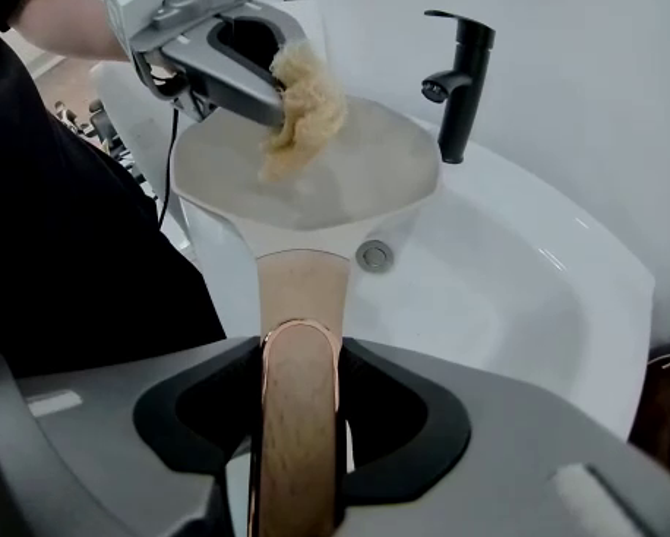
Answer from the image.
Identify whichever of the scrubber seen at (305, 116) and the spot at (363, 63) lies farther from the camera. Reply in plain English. That would be the spot at (363, 63).
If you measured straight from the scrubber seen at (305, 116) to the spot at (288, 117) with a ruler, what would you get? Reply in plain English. Close to 0.4 inches.
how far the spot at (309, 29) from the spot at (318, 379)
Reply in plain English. 25.6 inches
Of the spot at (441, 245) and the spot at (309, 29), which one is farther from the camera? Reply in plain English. The farther one is the spot at (309, 29).
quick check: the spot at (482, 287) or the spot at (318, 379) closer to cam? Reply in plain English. The spot at (318, 379) is closest.
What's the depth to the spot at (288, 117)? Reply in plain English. 3.9 inches or so.
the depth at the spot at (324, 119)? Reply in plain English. That's 3.6 inches.
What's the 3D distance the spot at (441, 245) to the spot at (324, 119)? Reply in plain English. Straight line: 9.4 inches.
